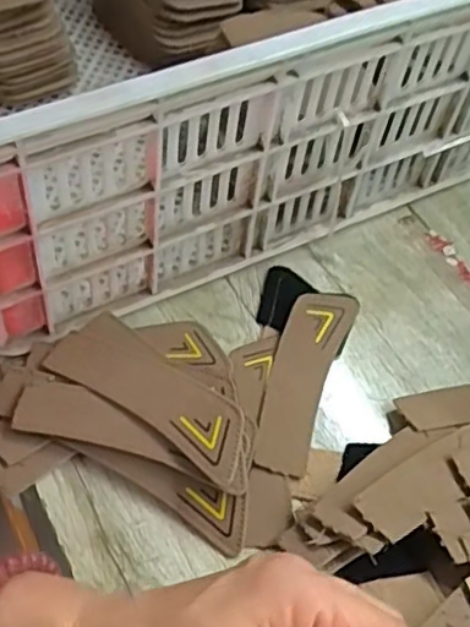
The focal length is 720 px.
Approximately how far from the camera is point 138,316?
53.9 centimetres

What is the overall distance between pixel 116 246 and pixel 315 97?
16.1cm

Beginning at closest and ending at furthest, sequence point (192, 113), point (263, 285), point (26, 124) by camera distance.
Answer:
point (26, 124)
point (192, 113)
point (263, 285)

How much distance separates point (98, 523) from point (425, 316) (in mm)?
298

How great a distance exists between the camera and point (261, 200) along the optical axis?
53.4 centimetres

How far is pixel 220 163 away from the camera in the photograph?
480mm

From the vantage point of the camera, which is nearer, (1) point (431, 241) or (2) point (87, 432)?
(2) point (87, 432)

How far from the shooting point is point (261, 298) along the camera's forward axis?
567 millimetres

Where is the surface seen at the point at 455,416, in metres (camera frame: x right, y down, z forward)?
(0.149, 0.072, 0.493)

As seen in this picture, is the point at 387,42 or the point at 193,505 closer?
the point at 193,505

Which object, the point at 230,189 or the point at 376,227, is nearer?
the point at 230,189

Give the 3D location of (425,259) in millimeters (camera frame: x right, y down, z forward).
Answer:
(155, -42, 610)

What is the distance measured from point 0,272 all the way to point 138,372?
4.21 inches

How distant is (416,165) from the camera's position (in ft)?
2.064

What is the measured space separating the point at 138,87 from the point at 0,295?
15.8cm

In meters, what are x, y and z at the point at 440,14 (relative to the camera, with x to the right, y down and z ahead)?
(0.128, -0.185, 0.487)

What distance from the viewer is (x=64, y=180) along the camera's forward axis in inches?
16.28

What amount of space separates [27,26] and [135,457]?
396 millimetres

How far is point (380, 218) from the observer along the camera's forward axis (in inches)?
24.89

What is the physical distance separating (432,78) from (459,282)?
0.511 ft

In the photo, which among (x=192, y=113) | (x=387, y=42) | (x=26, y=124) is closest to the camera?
(x=26, y=124)

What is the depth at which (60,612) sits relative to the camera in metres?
0.243

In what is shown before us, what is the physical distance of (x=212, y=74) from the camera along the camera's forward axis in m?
0.412
